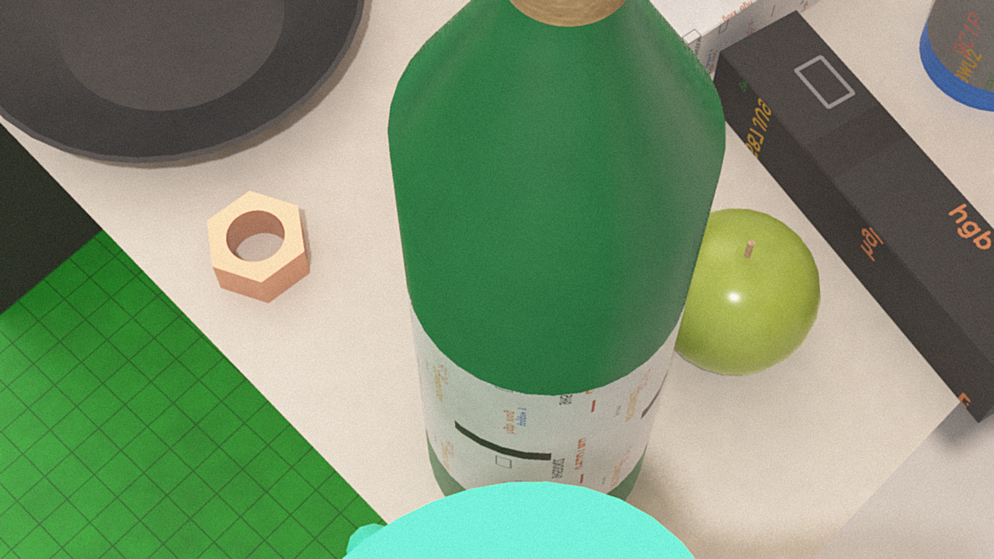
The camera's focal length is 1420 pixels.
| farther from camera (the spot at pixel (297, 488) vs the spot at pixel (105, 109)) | The spot at pixel (297, 488) |
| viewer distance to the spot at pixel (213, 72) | 0.652m |
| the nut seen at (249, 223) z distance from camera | 0.609m |
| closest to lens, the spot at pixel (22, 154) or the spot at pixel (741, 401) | The spot at pixel (741, 401) |
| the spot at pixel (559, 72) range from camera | 0.316m |
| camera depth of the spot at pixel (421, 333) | 0.434m |
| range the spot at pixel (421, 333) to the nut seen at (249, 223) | 0.198m |
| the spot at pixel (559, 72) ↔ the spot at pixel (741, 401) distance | 0.297m |
